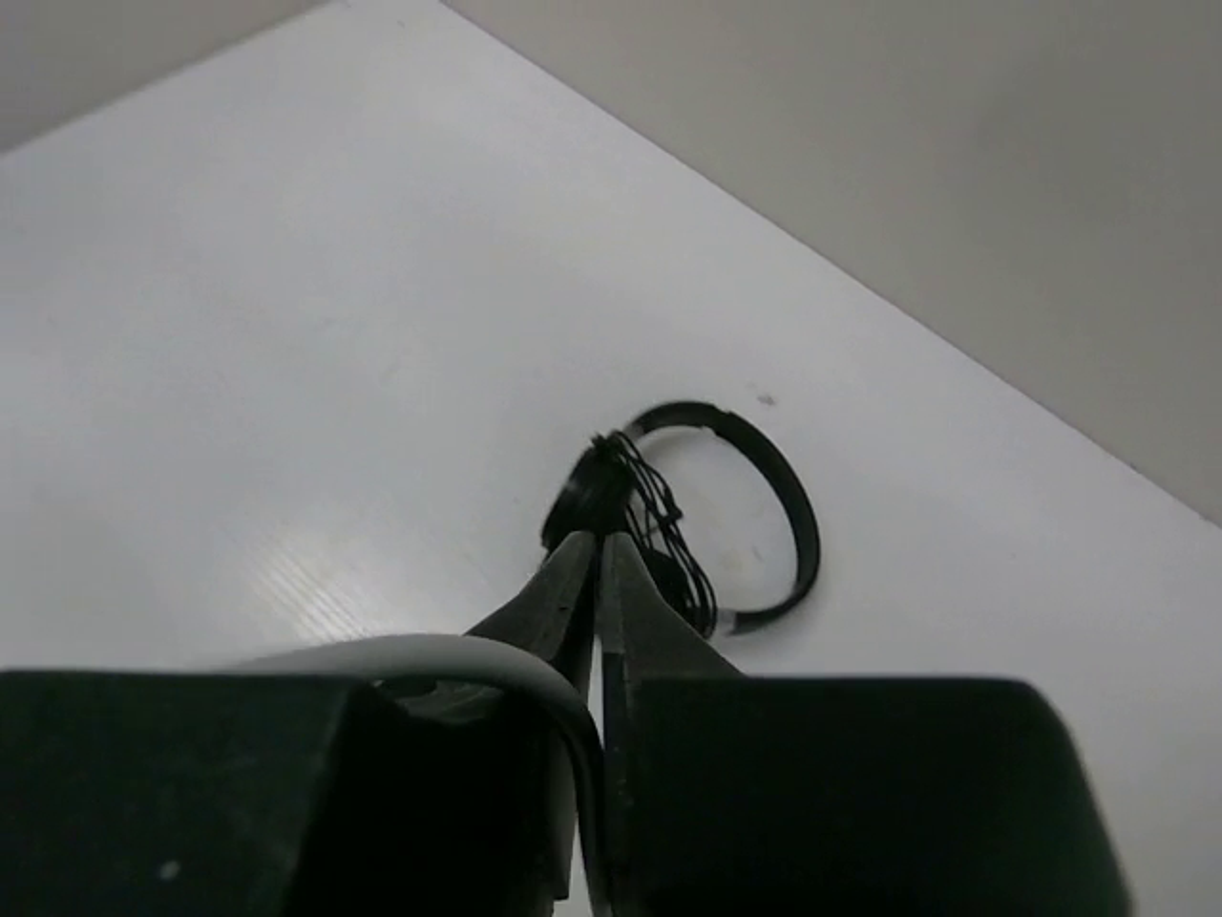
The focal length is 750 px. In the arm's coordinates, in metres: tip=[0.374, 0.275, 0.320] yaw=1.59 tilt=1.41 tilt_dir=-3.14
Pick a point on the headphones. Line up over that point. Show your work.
Headphones: pixel (613, 472)
Going straight down, the gripper lands at: (573, 769)
Error right in the image ≈ 0.017 m
Error up in the image ≈ 0.151 m
Image right, in the arm's axes = (cos(yaw), sin(yaw)) = (cos(1.59), sin(1.59)) = (-0.019, 1.000)
Image up, in the arm's axes = (-sin(yaw), cos(yaw)) = (-1.000, -0.019)
Move = error right × image right + error up × image up = 0.017 × (-0.019, 1.000) + 0.151 × (-1.000, -0.019) = (-0.151, 0.014) m
Goal = tip + move = (0.374, 0.275) + (-0.151, 0.014) = (0.223, 0.289) m
Length of the move = √((-0.151)² + 0.014²) = 0.152 m
Lined up to begin with (within 0.02 m)? 0.152 ≥ 0.02, so no
